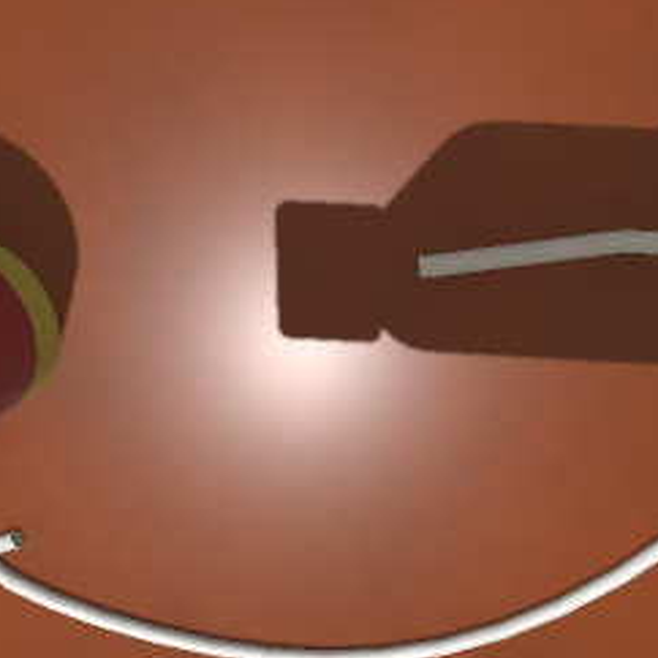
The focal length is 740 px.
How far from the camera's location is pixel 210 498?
260mm

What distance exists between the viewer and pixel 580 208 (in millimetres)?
223

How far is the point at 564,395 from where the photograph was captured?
0.236 metres

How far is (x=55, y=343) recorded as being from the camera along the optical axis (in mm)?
251

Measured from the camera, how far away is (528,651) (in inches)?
10.19
